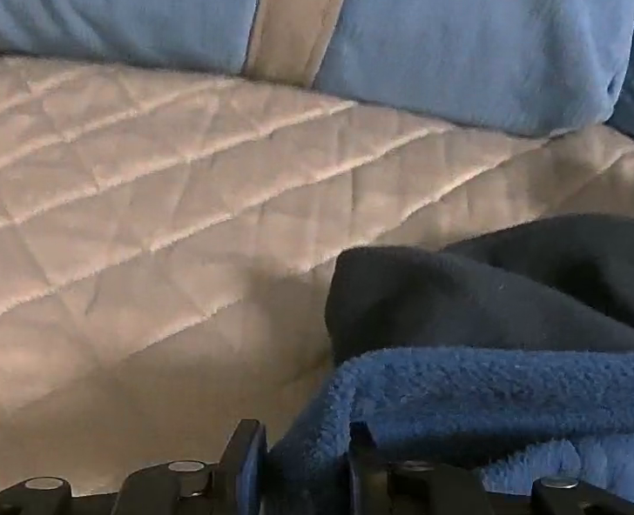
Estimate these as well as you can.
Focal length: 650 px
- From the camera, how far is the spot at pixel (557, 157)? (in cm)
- 33.5 cm
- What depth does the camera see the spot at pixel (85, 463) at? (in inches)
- 7.5 in
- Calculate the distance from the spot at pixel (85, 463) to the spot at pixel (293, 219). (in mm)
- 139 mm
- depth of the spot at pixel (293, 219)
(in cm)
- 28.0 cm
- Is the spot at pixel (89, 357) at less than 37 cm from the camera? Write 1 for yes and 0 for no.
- 1
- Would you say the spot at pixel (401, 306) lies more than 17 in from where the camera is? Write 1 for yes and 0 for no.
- 0
